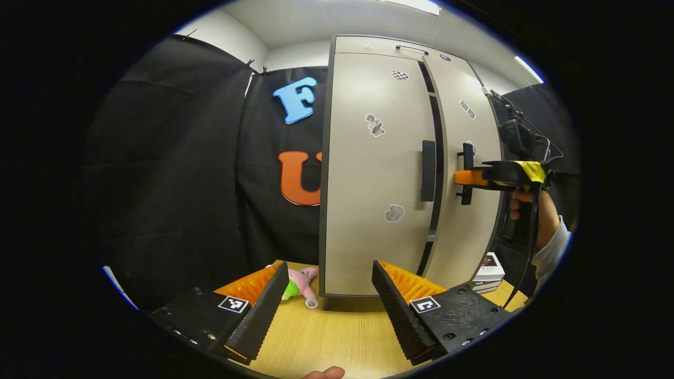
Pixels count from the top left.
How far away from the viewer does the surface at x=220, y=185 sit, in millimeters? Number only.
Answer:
704
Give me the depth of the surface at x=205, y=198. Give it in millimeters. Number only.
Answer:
606
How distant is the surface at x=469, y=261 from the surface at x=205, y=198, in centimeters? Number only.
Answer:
107.3
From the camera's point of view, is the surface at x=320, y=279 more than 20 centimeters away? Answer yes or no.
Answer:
yes
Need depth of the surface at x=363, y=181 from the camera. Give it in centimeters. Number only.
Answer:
36.5
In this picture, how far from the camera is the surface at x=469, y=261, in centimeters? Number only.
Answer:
35.9
